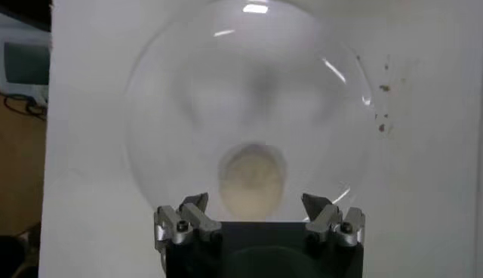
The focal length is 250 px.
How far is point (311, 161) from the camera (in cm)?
33.0
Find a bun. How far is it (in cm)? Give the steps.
Location: (253, 179)
Edges: (219, 182), (284, 182)
Size in the image = 284 - 219 = 65 px
True size ≈ 8.6 cm
Distance from the camera = focal length × true size / size in the image = 250 × 8.6 / 65 = 33.1 cm
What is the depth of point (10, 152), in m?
0.952
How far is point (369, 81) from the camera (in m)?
0.336
